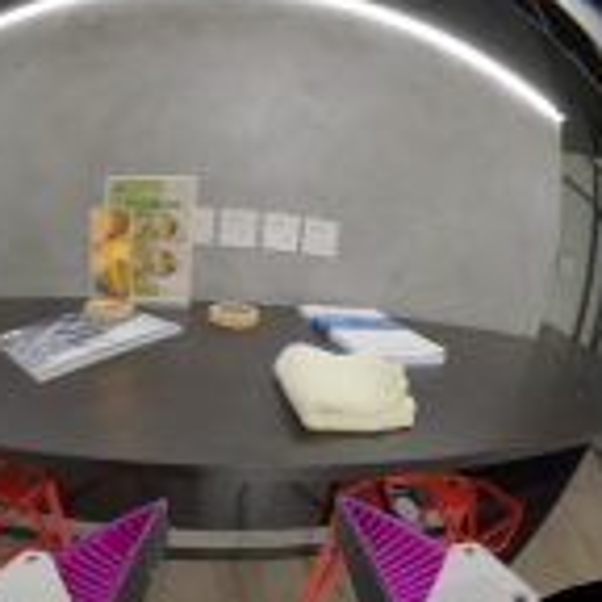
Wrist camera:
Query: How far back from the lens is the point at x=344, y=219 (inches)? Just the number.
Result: 36.7
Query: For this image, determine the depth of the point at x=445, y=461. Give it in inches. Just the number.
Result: 16.2
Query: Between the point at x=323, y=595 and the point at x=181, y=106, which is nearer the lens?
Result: point at x=181, y=106
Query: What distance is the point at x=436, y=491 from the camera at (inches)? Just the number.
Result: 28.4
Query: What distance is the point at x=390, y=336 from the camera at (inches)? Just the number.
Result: 30.3
